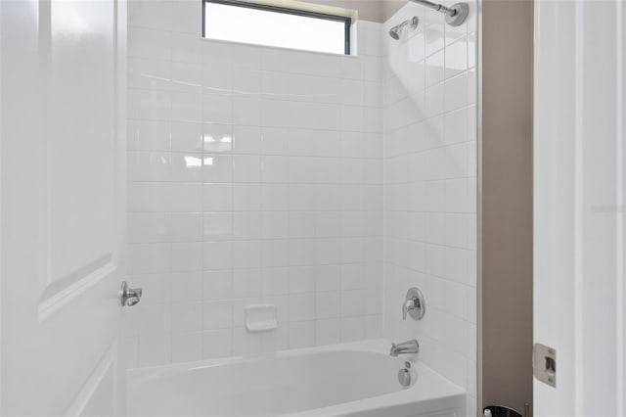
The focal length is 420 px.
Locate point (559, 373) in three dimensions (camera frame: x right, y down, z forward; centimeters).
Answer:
(28, 19, 47)

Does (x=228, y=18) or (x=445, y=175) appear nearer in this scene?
(x=445, y=175)

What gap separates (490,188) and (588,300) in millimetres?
1219

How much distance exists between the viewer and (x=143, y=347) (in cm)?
200

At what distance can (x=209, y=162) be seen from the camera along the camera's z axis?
2.07 metres

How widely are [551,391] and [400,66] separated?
6.37ft

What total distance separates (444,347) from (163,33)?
1.94m

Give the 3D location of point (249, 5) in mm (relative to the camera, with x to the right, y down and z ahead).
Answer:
(-335, -1079, 2227)

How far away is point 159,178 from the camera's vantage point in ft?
6.57

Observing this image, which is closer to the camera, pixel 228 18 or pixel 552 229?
pixel 552 229

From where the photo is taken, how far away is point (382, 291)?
7.80 feet

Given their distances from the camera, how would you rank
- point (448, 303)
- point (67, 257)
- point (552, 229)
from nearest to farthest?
point (552, 229) → point (67, 257) → point (448, 303)

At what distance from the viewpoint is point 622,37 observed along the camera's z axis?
1.39ft

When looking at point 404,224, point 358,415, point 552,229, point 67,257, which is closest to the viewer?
point 552,229

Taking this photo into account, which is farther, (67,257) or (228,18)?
(228,18)

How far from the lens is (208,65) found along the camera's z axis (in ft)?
6.80

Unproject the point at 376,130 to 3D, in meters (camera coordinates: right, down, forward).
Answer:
(0.35, -0.44, 2.35)

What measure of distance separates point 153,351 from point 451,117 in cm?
174

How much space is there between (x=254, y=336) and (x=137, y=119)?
1211mm

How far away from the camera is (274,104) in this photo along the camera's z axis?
2.18 meters

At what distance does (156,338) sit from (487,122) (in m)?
1.76

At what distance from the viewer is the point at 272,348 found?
7.18 ft

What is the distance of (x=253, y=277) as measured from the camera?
7.07 feet
